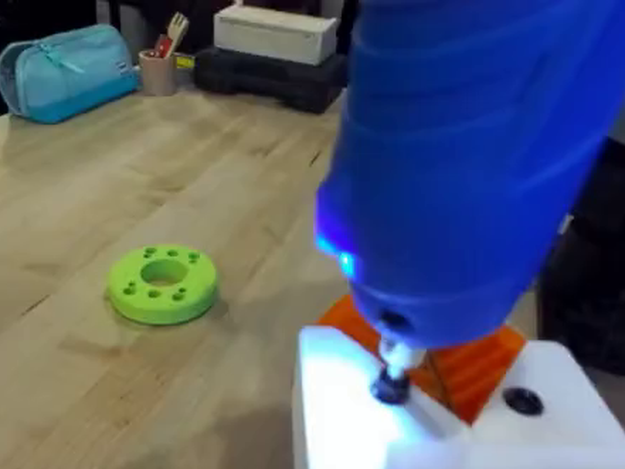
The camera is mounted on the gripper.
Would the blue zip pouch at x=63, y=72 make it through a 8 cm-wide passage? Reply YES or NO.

NO

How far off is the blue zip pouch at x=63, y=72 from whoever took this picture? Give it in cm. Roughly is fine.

Approximately 72 cm

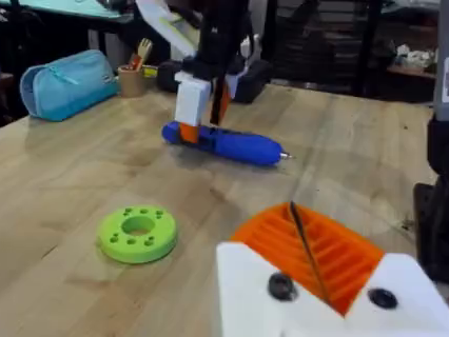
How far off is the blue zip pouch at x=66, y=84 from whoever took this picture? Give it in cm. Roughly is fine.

Approximately 76 cm

